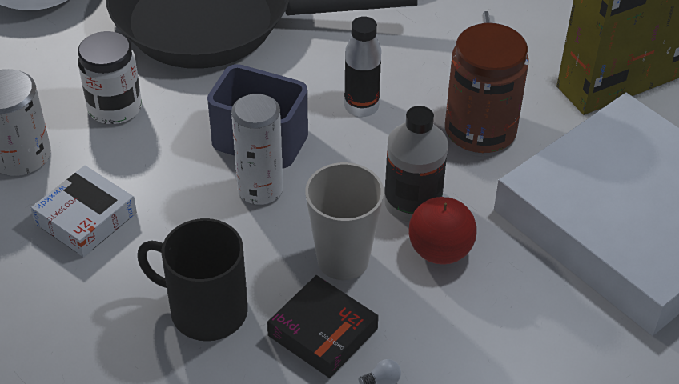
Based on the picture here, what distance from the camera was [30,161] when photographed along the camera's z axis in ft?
4.66

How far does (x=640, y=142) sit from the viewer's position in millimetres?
1407

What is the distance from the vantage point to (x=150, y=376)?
1.25 meters

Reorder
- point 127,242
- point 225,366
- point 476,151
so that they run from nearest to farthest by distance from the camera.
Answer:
point 225,366 < point 127,242 < point 476,151

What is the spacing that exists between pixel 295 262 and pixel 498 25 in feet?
1.19

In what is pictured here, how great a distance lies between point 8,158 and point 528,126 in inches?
24.55

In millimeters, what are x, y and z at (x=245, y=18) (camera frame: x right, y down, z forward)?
(-126, -231, 1623)

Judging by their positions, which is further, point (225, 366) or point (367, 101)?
point (367, 101)

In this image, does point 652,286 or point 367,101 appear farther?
point 367,101

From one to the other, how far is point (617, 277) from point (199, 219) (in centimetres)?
44.4

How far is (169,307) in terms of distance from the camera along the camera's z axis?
130.8 centimetres

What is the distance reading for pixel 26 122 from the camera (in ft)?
4.52

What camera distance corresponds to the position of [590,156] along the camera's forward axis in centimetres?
139.2

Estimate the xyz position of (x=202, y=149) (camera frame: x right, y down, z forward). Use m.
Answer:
(-0.166, -0.052, 1.466)

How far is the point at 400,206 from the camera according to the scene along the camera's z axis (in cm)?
137.8

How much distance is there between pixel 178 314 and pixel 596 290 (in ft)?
1.48

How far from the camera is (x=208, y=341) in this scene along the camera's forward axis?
1.28 m
